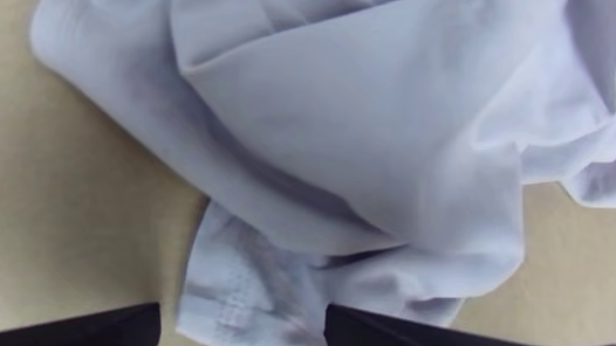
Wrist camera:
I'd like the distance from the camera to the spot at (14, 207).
10.6 cm
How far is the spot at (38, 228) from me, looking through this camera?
10.8 cm
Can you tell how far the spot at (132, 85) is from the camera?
11.8 cm
